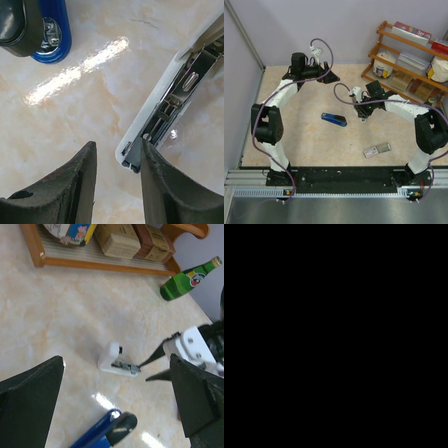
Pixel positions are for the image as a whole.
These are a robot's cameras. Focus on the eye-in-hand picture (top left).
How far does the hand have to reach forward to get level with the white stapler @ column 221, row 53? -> 3.3cm
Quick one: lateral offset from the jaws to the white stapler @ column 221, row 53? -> 5.7cm right
